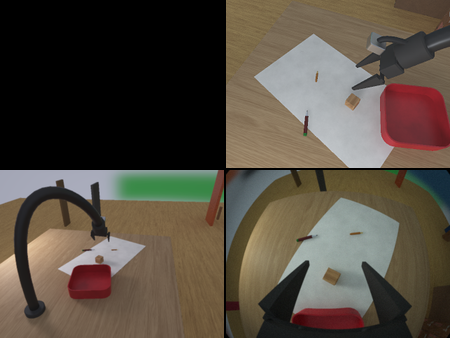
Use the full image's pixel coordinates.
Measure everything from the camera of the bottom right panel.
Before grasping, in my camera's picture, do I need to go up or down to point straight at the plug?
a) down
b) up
b
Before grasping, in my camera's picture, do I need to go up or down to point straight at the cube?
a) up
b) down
b
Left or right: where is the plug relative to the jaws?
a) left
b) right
b
